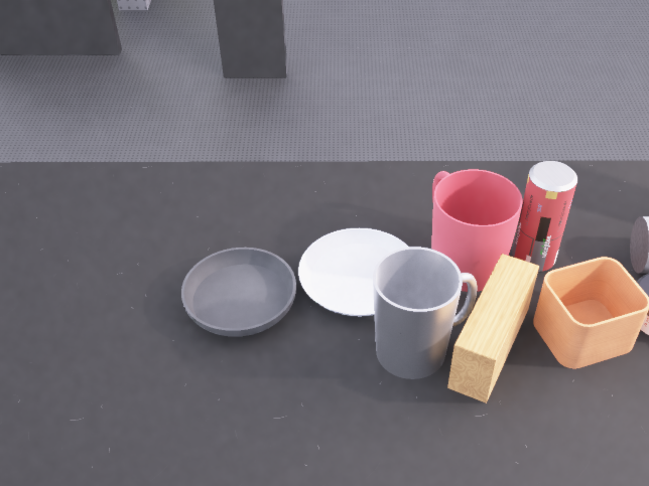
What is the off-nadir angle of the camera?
46 degrees
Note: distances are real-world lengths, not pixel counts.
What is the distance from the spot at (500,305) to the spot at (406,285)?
10 centimeters
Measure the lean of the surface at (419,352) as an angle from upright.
3 degrees
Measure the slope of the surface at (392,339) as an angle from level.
87 degrees
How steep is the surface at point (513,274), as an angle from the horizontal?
0 degrees
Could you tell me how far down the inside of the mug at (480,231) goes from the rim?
11 centimeters
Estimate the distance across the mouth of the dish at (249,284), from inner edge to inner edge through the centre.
12 centimeters
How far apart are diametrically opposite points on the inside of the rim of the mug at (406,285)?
8 centimeters
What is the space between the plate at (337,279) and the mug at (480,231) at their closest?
2 centimeters
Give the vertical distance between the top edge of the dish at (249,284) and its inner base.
2 centimeters
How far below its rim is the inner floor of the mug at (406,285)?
11 centimeters
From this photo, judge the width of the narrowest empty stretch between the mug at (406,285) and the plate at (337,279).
1 centimeter
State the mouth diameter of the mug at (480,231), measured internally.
9 centimeters
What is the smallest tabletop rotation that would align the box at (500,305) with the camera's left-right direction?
62 degrees
